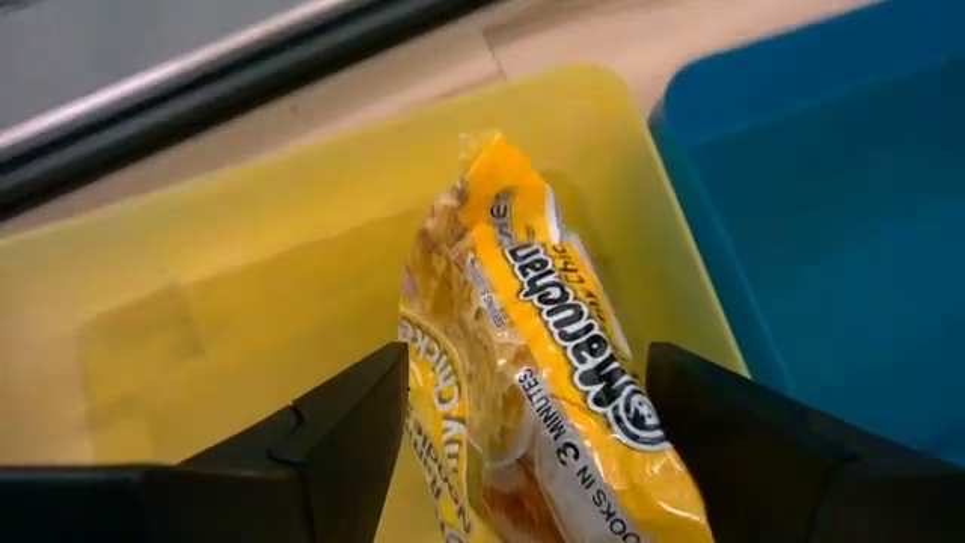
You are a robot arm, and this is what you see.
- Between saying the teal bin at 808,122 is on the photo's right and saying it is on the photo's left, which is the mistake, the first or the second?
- The second
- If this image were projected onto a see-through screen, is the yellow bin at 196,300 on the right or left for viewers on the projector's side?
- Left
